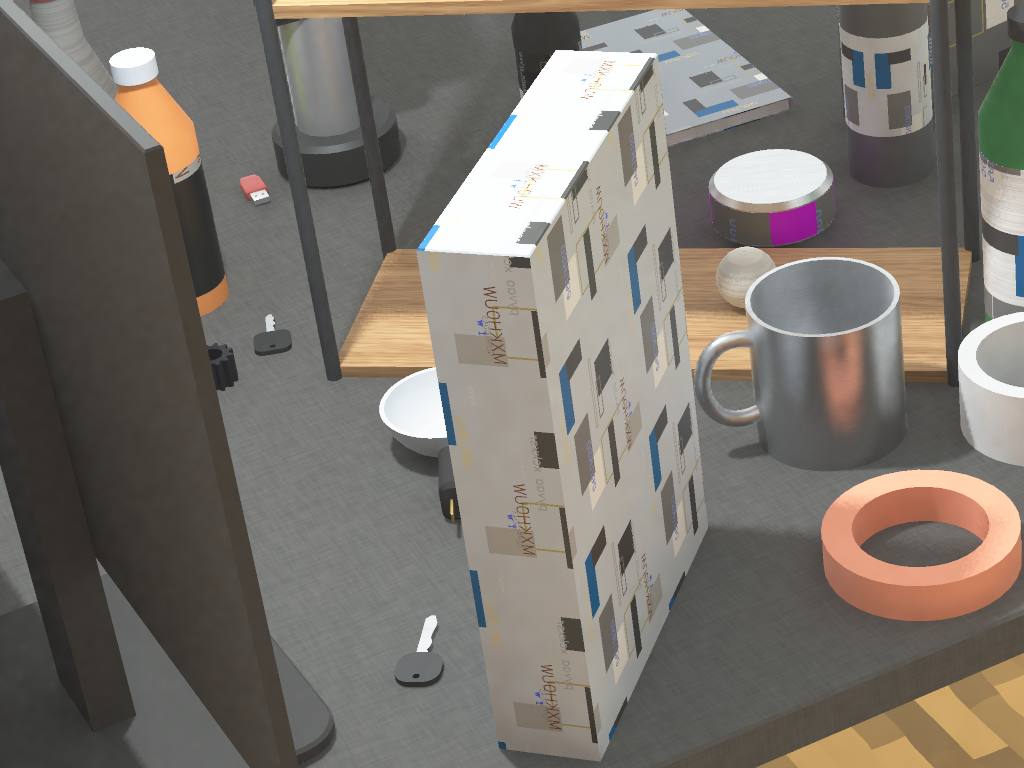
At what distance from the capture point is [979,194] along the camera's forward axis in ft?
6.09

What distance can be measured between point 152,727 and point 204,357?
426 mm

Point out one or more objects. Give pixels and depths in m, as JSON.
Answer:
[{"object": "mug", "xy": [819, 376], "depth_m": 1.567}]

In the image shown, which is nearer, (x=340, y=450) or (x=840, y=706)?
(x=840, y=706)

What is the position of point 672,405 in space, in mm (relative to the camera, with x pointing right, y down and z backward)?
(88, 12, -1481)

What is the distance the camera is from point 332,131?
1.98 m

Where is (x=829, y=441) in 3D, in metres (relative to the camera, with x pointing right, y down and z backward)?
(0.187, 0.034, -1.591)

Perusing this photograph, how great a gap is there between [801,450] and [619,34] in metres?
0.61

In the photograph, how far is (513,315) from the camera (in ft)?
4.15

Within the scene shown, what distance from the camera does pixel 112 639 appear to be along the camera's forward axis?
1.44 m

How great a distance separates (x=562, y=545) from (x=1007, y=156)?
17.57 inches

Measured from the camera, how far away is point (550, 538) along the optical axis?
1334 mm

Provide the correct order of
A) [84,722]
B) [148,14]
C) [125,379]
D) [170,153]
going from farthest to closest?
[148,14]
[170,153]
[84,722]
[125,379]

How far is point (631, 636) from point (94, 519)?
0.29m

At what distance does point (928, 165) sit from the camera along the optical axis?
1885mm

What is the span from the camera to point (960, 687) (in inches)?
105.11

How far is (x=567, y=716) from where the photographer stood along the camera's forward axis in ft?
4.58

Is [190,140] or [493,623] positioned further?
[190,140]
